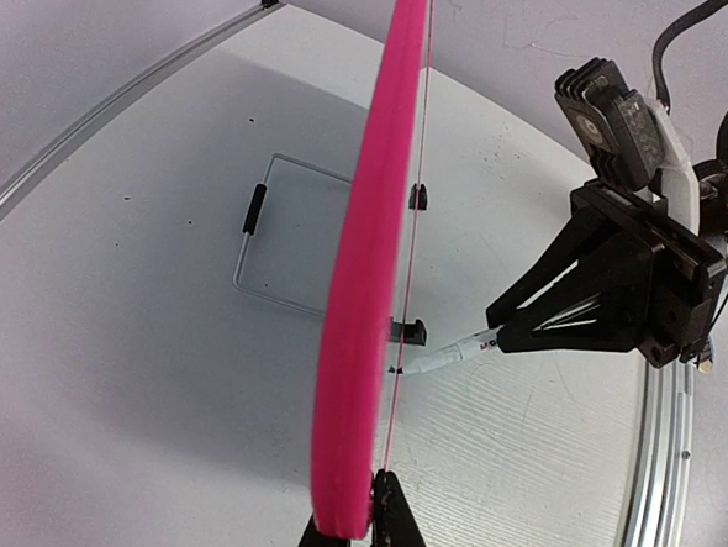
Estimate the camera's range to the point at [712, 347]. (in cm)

Roughly 48 cm.

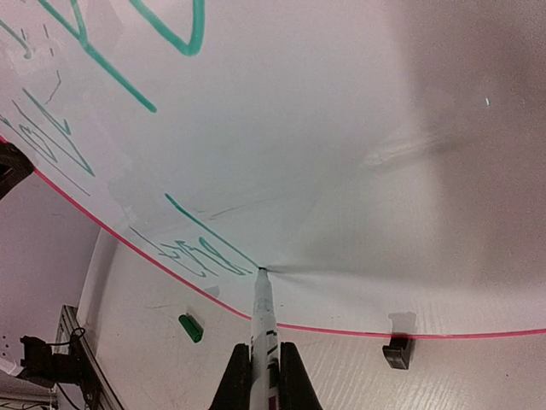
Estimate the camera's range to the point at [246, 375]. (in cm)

Roughly 7 cm.

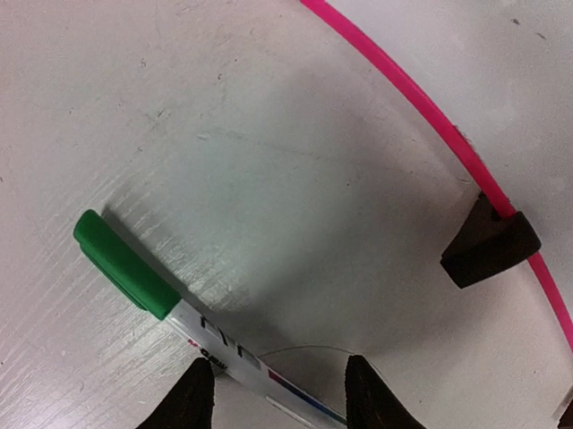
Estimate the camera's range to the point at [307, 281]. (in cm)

Roughly 10 cm.

